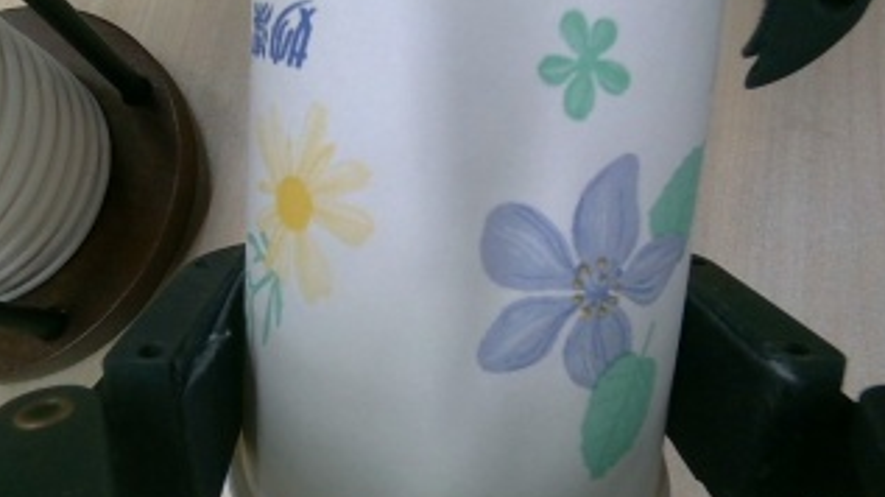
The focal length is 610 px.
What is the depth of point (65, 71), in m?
0.152
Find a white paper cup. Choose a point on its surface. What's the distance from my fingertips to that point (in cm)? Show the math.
Where the fingertips would meet: pixel (437, 286), depth ≈ 11.4 cm
White paper cup: pixel (464, 247), depth ≈ 5.1 cm
Ahead = object depth − fingertip depth = 5.1 − 11.4 = -6.3 cm
Right of the fingertips ≈ -0.3 cm
Down from the fingertips ≈ -0.7 cm
Total distance = √(ahead² + right² + down²) = √((-6.3)² + (-0.3)² + (-0.7)²) = 6.3 cm
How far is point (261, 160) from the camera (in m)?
0.062
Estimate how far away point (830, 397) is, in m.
0.058
